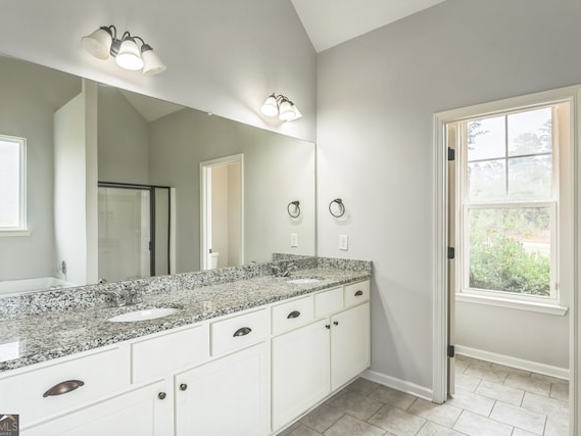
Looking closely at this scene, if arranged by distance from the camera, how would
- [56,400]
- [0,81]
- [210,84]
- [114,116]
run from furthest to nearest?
[210,84]
[114,116]
[0,81]
[56,400]

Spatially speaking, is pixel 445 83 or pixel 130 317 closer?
pixel 130 317

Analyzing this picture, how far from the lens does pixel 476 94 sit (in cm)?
223

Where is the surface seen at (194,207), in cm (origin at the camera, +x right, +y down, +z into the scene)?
(-63, -7, 220)

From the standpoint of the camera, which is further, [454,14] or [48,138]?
[454,14]

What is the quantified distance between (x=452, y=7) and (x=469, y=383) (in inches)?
108

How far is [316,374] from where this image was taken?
7.07ft

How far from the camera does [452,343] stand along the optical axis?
2.47 metres

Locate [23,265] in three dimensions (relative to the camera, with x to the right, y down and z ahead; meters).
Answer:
(-1.18, 0.21, 1.48)

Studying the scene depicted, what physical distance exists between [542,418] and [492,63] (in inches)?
89.1

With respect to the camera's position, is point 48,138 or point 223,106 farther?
point 223,106

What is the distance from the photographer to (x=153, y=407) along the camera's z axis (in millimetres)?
1322

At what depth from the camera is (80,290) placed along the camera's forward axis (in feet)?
5.23

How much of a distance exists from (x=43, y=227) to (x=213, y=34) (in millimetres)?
1527

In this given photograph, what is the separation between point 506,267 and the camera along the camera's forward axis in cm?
313

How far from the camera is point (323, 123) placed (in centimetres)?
298

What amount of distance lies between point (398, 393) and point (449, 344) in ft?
1.69

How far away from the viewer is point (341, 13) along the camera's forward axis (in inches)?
106

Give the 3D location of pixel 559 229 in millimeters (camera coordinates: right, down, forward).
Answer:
(2173, 91, 2832)

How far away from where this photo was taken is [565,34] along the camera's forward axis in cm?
194

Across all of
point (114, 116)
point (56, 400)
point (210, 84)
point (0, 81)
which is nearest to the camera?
point (56, 400)

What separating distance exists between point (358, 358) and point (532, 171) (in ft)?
7.08

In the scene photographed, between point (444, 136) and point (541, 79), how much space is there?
0.59 meters
